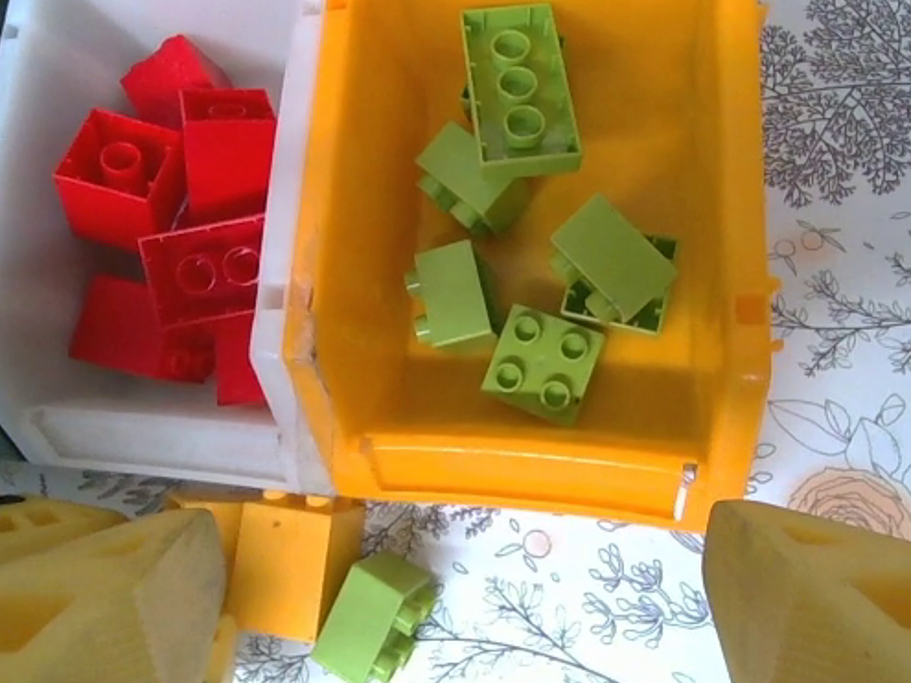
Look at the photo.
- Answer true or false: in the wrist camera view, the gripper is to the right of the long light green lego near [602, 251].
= false
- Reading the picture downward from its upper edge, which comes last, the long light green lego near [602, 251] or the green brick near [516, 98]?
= the long light green lego
